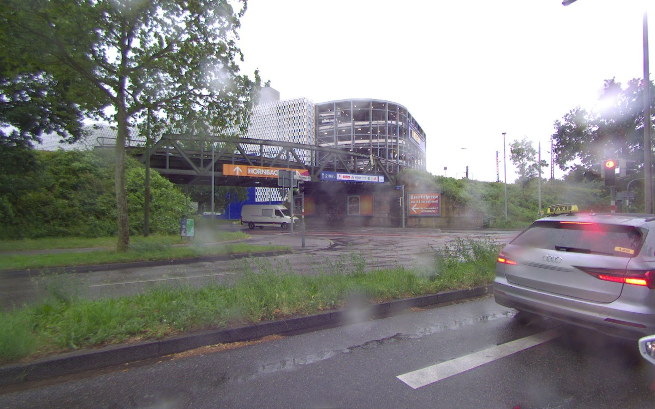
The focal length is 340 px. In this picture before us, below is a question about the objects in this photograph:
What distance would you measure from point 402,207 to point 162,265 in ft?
87.0

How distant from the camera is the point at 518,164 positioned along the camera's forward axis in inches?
1901

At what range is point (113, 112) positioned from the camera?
37.9 ft

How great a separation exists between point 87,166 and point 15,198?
4.89 meters

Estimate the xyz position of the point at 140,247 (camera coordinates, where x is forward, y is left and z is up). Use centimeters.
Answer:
(1170, 659, -136)

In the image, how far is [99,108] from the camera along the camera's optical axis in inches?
522

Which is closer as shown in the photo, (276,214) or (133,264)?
(133,264)

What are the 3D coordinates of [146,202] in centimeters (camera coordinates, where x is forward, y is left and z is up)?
(1972, 1080, 25)

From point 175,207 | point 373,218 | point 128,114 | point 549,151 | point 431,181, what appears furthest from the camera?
point 549,151

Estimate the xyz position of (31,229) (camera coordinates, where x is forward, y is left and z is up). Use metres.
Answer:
(18.33, 16.28, -1.19)

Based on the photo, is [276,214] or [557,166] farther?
[557,166]

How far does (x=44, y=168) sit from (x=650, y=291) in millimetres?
26519

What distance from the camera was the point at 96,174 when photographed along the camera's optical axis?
2423 centimetres

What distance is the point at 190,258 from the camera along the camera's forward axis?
37.1 ft

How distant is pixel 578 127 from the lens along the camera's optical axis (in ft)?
177

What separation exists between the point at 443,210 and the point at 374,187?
9.48 m

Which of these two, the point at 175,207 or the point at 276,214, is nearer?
the point at 175,207

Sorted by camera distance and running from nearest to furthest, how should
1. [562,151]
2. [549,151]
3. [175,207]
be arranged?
[175,207] → [562,151] → [549,151]

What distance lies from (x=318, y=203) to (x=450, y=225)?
57.5 ft

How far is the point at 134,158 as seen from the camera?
2745cm

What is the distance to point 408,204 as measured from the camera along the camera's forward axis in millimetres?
41210

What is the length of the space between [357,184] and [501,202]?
17.8m

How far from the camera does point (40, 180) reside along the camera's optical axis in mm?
19446
